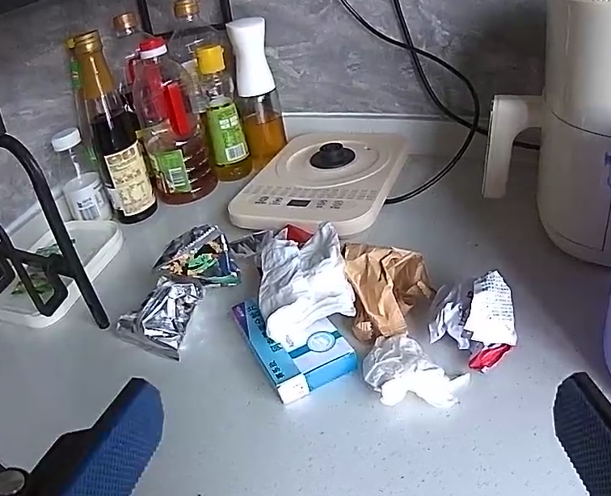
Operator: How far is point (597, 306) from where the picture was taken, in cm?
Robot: Around 37.1 centimetres.
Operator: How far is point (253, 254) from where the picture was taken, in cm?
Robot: Around 52.8 centimetres.
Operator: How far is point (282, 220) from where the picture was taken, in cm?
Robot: Around 52.4 centimetres.
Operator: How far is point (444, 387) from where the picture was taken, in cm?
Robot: Around 32.8 centimetres.
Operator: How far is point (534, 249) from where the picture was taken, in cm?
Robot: Around 45.2 centimetres.
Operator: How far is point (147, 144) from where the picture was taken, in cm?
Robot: Around 61.8 centimetres.
